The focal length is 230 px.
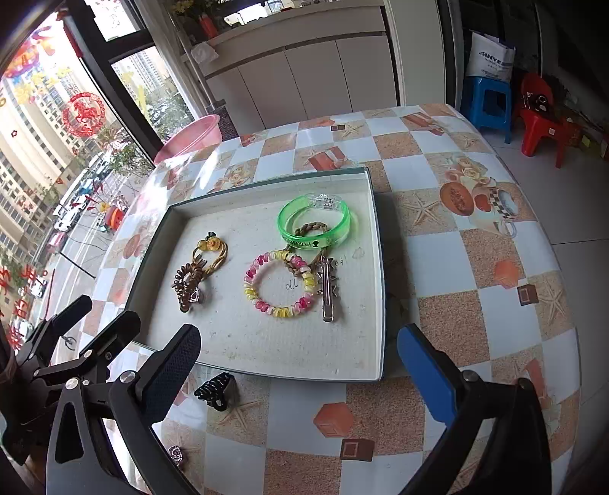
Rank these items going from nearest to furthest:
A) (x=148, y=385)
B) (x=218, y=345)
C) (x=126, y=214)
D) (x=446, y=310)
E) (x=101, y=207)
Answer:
(x=148, y=385) < (x=446, y=310) < (x=218, y=345) < (x=126, y=214) < (x=101, y=207)

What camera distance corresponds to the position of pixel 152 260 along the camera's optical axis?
284mm

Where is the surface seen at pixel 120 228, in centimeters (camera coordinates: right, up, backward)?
(-39.0, 7.0, -40.1)

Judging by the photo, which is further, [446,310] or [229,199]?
[229,199]

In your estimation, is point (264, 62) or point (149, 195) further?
point (264, 62)

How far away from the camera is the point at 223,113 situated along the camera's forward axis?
3.781 ft

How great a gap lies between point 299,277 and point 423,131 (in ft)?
1.01

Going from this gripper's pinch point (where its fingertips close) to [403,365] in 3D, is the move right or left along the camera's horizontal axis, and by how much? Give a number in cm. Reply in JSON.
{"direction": "right", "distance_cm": 8.2}

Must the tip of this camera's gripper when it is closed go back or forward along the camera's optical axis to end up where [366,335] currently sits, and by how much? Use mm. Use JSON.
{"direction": "forward", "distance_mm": 50}

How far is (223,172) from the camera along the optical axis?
1.261 feet

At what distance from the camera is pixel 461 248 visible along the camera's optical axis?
190 mm

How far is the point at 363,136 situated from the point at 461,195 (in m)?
0.19

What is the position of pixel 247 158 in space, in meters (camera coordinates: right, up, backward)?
(-0.090, 0.180, -0.383)

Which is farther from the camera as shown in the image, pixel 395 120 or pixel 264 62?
pixel 264 62

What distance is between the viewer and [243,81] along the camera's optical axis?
1.07 metres

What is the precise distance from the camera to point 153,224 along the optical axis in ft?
1.20

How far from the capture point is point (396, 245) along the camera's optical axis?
216 mm

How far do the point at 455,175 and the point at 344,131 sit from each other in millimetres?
200

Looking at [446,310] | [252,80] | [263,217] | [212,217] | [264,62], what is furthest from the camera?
[252,80]

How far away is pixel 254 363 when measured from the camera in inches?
7.56

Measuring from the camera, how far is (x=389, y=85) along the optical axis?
39.92 inches

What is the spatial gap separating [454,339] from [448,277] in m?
0.06

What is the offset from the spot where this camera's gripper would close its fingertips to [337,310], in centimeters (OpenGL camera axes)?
(3.2, -0.6, -6.8)

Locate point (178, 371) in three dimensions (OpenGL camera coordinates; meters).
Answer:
(-0.051, -0.048, -0.083)

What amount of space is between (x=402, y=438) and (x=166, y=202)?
19.31 inches

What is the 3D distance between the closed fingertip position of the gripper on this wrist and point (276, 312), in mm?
77

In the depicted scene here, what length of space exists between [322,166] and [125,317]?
0.970 ft
